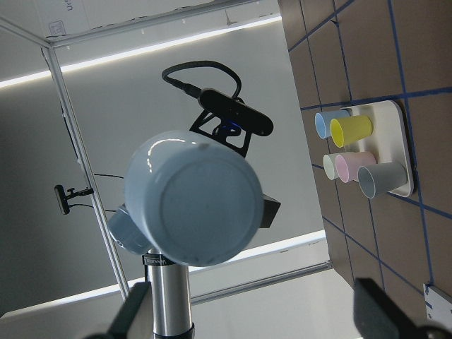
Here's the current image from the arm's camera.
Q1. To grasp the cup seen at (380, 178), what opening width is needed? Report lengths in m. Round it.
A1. 0.06 m.

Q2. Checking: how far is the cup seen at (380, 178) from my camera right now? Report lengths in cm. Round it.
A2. 72 cm.

